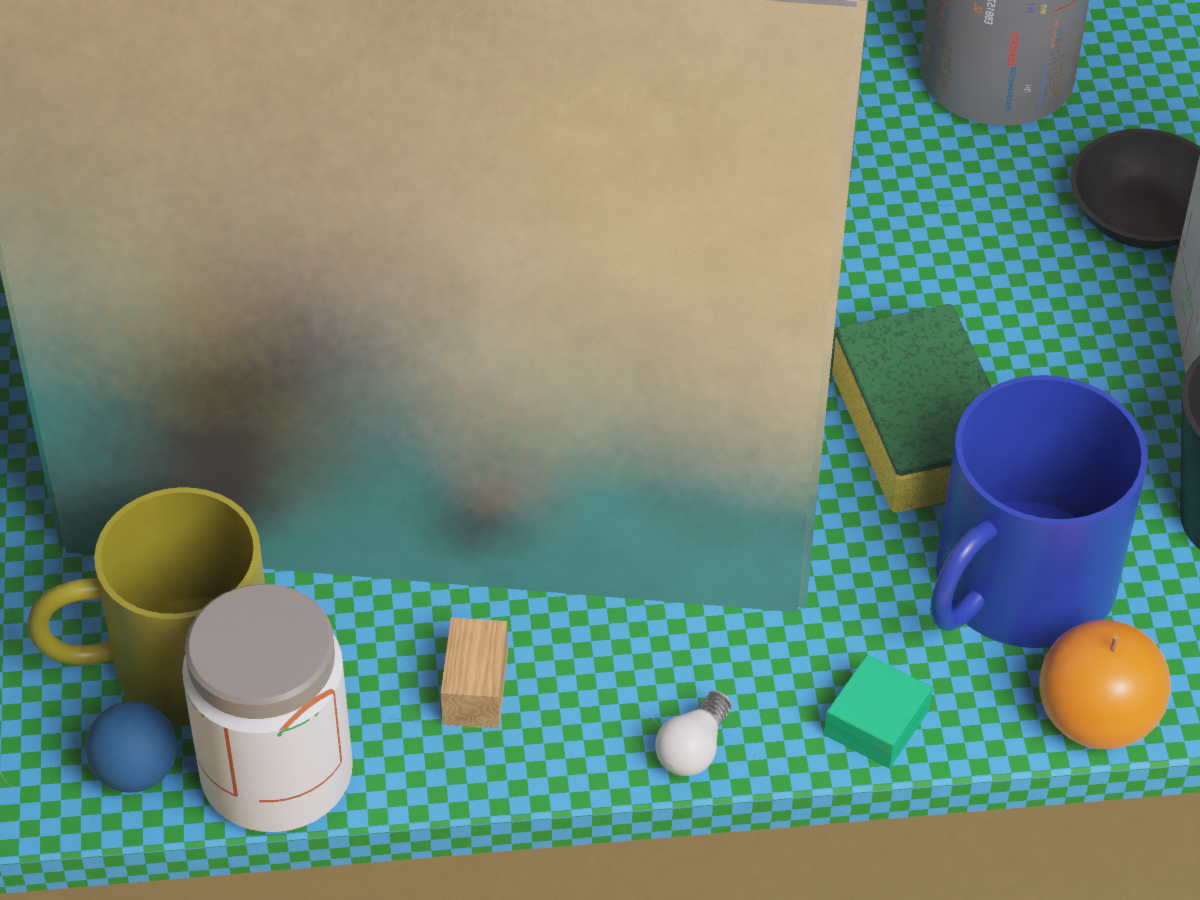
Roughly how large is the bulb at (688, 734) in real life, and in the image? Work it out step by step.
Physical size ≈ 3.8 cm
Edges: (675, 773), (701, 702)
Size in pixels = √((701 - 675)² + (773 - 702)²) = 76 px
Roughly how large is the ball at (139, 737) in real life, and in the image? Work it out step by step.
Physical size ≈ 4.2 cm
Edges: (99, 779), (163, 714)
Size in pixels = √((163 - 99)² + (779 - 714)²) = 91 px
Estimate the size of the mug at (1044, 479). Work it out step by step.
Physical size ≈ 13.4 cm
Edges: (1008, 644), (1067, 378)
Size in pixels = √((1067 - 1008)² + (644 - 378)²) = 272 px
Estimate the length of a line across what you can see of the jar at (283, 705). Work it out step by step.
Physical size ≈ 7.0 cm
Edges: (189, 715), (345, 700)
Size in pixels = √((345 - 189)² + (715 - 700)²) = 157 px
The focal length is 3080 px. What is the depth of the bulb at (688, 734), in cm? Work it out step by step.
Depth = focal length · physical size / size in pixels = 3080 · 3.8 / 76 = 154.0 cm
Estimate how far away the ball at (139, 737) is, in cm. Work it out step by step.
Depth = focal length · physical size / size in pixels = 3080 · 4.2 / 91 = 142.2 cm
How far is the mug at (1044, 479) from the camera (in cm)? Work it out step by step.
Depth = focal length · physical size / size in pixels = 3080 · 13.4 / 272 = 151.7 cm
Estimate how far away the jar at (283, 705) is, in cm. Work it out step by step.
Depth = focal length · physical size / size in pixels = 3080 · 7.0 / 157 = 137.3 cm
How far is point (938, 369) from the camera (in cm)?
157.9
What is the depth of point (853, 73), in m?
1.24
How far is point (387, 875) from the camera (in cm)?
215.6
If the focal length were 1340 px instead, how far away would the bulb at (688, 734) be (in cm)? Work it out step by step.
Depth = focal length · physical size / size in pixels = 1340 · 3.8 / 76 = 67.0 cm
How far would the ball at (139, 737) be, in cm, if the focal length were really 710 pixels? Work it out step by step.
Depth = focal length · physical size / size in pixels = 710 · 4.2 / 91 = 32.8 cm
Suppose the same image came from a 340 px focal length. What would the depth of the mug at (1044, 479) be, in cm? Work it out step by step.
Depth = focal length · physical size / size in pixels = 340 · 13.4 / 272 = 16.8 cm
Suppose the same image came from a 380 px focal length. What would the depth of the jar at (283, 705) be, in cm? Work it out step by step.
Depth = focal length · physical size / size in pixels = 380 · 7.0 / 157 = 16.9 cm
